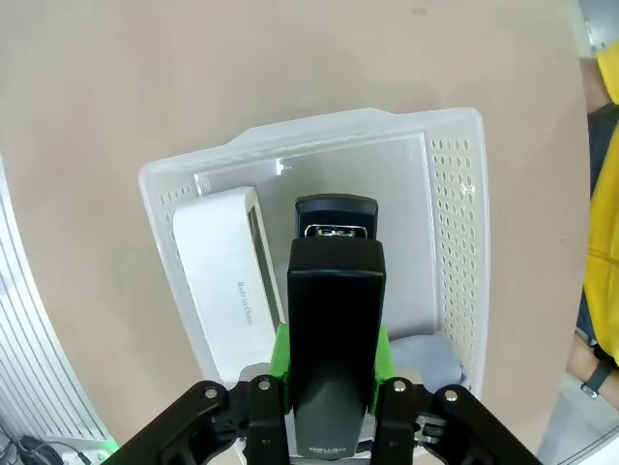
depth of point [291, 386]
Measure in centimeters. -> 11.0 centimeters
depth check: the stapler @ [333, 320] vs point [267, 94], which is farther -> Point [267, 94]
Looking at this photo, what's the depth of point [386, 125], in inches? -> 7.7 inches
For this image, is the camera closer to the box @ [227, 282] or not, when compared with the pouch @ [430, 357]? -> Yes
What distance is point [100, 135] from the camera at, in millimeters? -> 249 millimeters
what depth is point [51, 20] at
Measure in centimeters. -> 21.3 centimeters
